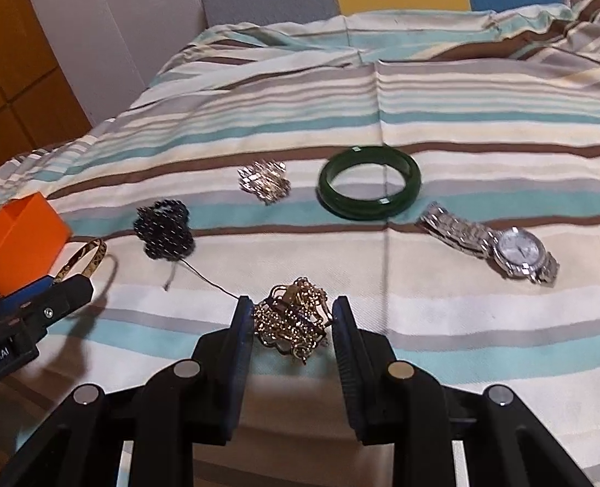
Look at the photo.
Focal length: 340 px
**Give me the difference in range between the spot at (80, 10) and the spot at (37, 166), the first being farther.
A: 48.2 cm B: 105.0 cm C: 71.1 cm**
A: 48.2 cm

